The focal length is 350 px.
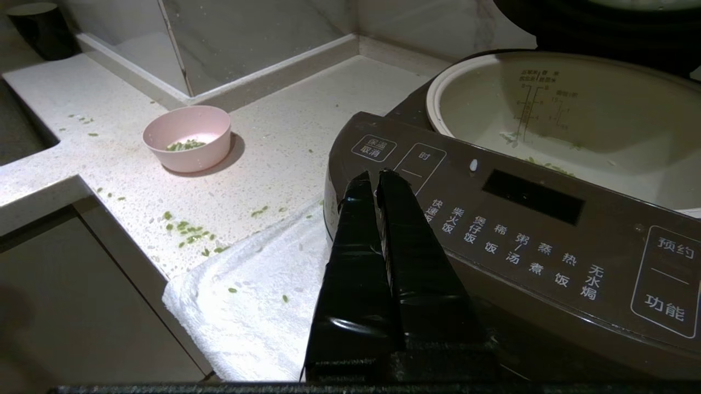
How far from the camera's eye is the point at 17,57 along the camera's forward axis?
31.32 inches

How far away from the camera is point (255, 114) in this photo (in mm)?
613

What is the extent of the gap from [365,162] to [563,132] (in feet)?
1.016

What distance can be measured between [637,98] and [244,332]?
16.90 inches

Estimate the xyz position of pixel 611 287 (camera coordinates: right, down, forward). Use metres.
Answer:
(0.101, 0.034, 0.136)

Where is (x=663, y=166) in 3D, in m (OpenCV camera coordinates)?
(0.291, -0.031, 0.326)

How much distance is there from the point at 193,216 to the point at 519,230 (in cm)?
38.9

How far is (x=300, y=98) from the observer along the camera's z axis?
0.652 m

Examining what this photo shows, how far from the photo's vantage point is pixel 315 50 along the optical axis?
2.355 ft

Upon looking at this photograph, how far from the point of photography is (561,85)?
36.9 centimetres

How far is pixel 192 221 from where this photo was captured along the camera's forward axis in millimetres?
428

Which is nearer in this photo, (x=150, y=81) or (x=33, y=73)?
(x=150, y=81)

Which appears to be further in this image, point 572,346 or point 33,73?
point 33,73

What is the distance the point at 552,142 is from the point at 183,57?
1.724 ft

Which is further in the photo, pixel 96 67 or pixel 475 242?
pixel 96 67

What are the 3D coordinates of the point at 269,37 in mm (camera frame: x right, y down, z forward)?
(-150, -291, 626)

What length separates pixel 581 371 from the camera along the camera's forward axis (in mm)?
133

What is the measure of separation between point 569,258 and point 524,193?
1.47 inches

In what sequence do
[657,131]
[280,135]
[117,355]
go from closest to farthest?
[657,131] → [280,135] → [117,355]

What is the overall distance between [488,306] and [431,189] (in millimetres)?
62

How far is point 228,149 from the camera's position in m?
0.519

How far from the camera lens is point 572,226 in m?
0.155

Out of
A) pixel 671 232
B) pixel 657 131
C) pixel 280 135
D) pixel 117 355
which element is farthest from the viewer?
pixel 117 355
